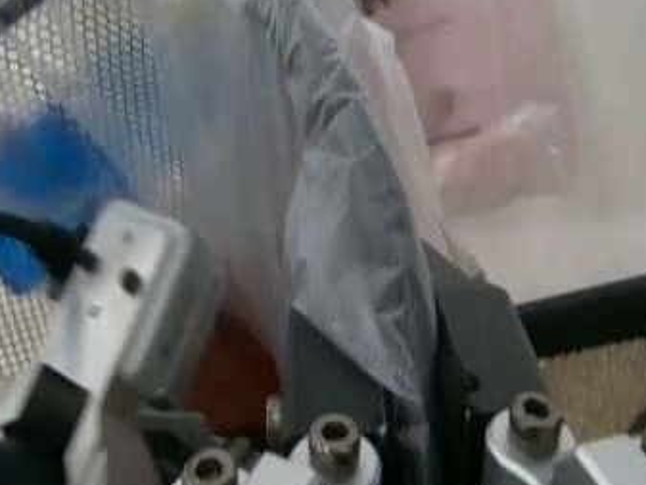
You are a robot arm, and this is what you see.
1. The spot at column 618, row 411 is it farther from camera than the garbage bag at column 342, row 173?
Yes
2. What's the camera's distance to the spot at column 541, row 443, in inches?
3.3
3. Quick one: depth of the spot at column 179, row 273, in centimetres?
17.7
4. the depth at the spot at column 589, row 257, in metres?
0.504
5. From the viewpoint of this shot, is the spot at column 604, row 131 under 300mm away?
No
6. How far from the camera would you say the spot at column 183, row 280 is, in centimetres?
17.8
